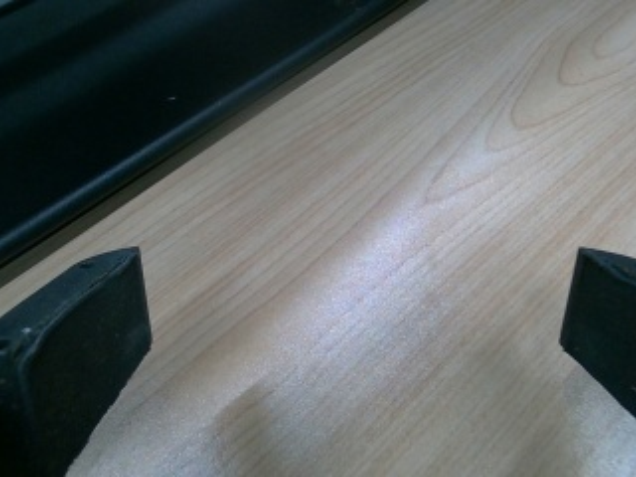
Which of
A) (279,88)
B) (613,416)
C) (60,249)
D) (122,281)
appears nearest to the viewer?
(122,281)

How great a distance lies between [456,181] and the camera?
16.9cm

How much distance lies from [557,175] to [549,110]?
39 millimetres

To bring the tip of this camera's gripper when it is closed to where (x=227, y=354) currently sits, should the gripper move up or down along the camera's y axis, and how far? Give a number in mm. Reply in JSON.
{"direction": "down", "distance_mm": 30}

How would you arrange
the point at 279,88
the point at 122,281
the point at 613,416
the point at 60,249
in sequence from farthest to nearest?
1. the point at 279,88
2. the point at 60,249
3. the point at 613,416
4. the point at 122,281

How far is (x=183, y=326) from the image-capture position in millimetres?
147

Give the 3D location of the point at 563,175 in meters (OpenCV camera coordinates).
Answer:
(0.093, -0.024, 0.164)

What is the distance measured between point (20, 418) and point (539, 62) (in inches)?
9.22

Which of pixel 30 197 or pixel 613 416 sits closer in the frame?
pixel 613 416

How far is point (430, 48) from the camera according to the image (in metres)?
0.224

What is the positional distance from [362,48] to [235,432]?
19.7 cm

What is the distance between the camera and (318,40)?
0.737 ft

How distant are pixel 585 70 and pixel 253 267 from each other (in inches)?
6.87

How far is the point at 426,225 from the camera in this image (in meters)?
0.158

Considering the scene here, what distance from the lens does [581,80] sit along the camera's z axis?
0.194m

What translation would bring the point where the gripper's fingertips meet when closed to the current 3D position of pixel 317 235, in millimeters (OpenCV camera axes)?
(-8, -9, 49)

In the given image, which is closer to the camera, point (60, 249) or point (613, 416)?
point (613, 416)

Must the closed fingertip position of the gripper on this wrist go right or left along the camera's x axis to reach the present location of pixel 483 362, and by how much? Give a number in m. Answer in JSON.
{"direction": "right", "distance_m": 0.041}

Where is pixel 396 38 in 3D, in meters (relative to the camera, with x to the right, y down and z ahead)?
(0.042, -0.108, 0.234)

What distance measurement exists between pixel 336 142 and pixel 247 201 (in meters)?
0.049

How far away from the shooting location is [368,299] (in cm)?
14.4

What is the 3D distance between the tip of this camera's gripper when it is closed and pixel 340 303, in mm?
34

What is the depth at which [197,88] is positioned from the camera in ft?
0.694

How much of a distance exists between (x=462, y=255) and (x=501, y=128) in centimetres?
6.8

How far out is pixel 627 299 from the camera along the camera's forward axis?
0.239ft

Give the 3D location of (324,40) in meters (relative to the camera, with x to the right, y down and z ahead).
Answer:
(0.004, -0.104, 0.226)
